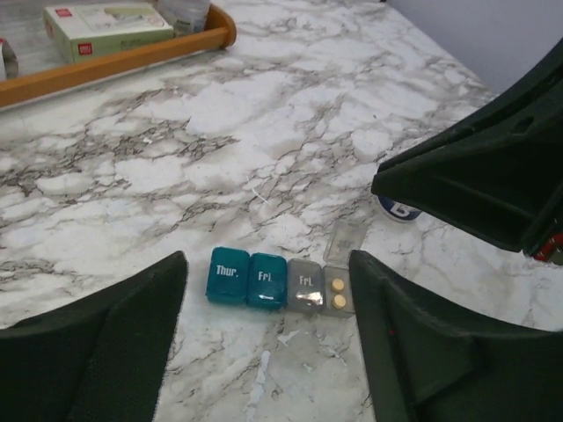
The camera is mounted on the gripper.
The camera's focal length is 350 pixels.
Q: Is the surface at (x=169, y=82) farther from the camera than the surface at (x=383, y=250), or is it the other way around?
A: The surface at (x=169, y=82), I'd say.
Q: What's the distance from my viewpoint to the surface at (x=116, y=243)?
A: The depth is 10.2 inches.
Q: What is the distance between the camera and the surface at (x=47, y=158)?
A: Looks like 11.3 inches.
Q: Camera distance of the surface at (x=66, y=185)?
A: The surface at (x=66, y=185) sits about 10.9 inches away.
